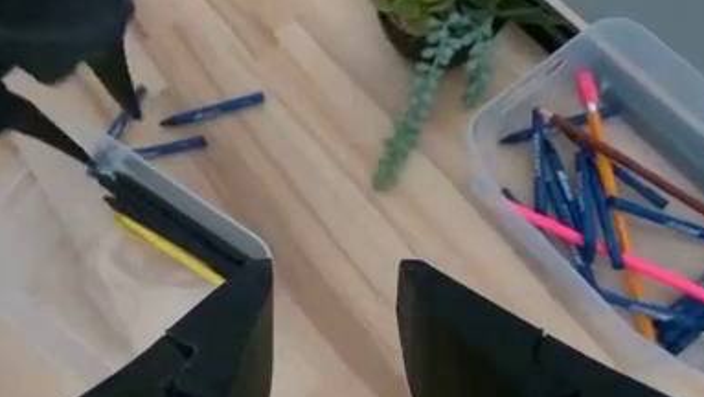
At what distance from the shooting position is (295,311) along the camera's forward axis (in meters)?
0.43

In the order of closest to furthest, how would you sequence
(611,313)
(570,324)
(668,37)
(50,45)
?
(50,45) < (611,313) < (570,324) < (668,37)

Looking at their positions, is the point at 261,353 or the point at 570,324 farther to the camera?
the point at 570,324

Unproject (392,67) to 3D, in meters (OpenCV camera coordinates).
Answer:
(0.031, -0.107, 0.487)

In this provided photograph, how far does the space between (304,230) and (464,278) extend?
0.12 metres

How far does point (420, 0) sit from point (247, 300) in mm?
375

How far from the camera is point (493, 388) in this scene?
73 millimetres

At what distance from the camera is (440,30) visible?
0.43 metres

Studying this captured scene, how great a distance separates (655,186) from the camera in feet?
1.47

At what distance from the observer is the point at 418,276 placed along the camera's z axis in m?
0.10

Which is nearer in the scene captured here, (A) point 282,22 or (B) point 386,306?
(B) point 386,306

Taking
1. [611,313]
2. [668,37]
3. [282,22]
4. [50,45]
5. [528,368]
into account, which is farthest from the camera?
[668,37]

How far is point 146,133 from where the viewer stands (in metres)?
0.47

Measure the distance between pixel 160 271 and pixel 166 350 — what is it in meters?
0.39

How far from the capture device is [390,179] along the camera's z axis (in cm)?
45.3

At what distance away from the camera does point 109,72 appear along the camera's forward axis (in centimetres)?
35.3

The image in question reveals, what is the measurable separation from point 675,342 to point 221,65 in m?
0.39

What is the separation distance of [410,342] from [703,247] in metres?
0.41

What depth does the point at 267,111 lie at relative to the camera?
0.48 meters

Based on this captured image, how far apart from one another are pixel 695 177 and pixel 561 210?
0.324ft

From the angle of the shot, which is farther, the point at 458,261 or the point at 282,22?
the point at 282,22

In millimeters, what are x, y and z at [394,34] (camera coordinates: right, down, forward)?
(31, -125, 454)

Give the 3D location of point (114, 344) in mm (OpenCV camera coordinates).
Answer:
(-173, 107, 421)
